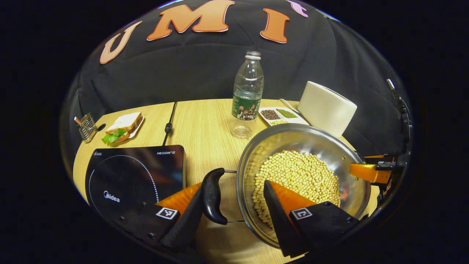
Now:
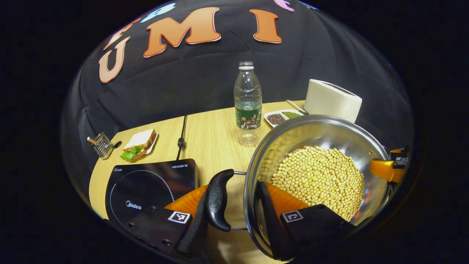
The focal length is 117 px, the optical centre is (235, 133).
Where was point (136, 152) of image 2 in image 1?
[119, 135]
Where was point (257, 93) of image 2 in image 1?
[258, 84]
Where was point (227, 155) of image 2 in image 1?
[218, 145]
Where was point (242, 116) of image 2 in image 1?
[240, 105]
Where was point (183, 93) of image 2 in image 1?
[178, 79]
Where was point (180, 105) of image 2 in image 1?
[172, 91]
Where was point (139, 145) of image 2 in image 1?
[123, 127]
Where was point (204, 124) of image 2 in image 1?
[195, 112]
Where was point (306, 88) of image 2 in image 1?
[302, 89]
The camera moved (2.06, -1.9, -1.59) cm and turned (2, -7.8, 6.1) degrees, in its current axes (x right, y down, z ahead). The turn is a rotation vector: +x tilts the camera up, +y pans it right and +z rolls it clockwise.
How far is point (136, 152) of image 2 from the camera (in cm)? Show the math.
Same point in image 1: (119, 135)
Lens distortion: too large to triangulate
Depth by eye ≈ 27.3 cm
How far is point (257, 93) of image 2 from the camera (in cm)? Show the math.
Same point in image 1: (258, 84)
Lens distortion: too large to triangulate
Depth by eye ≈ 23.4 cm
